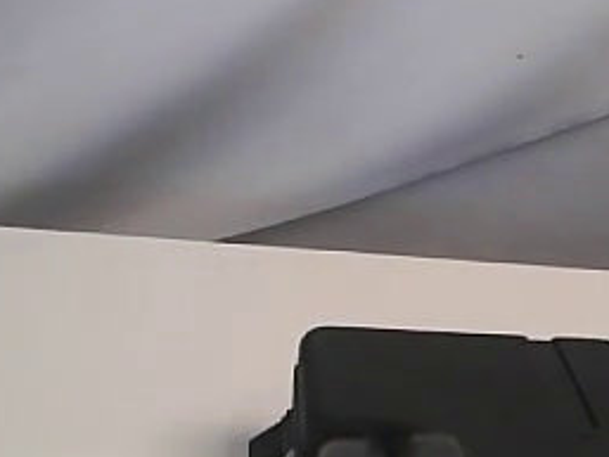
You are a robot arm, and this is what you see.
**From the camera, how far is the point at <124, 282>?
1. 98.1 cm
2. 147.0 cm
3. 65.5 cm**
3

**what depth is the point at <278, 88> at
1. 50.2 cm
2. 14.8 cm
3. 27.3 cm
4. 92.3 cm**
4

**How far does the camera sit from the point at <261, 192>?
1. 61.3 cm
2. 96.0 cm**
2

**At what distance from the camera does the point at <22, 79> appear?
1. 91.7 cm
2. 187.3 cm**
1

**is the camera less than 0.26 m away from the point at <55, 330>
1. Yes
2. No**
2

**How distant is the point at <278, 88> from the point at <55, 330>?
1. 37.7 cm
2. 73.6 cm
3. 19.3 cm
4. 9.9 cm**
1

